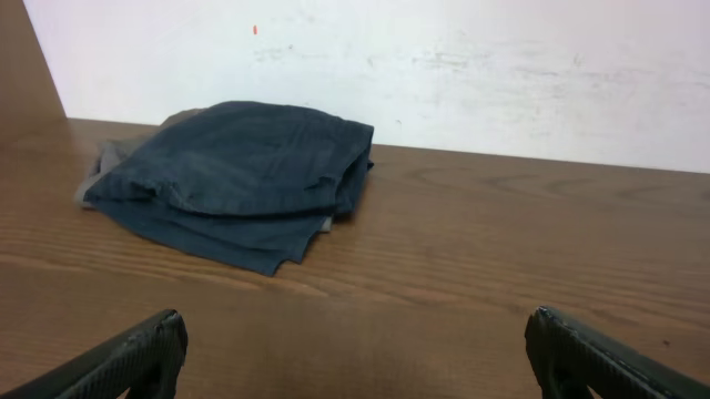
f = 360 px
Query: How far back from the lens is the cloth near [233, 184]?
Result: ~0.367 metres
Query: Would the cloth near [233, 184] make it through a 0.1 metres-wide passage?
Result: Nope
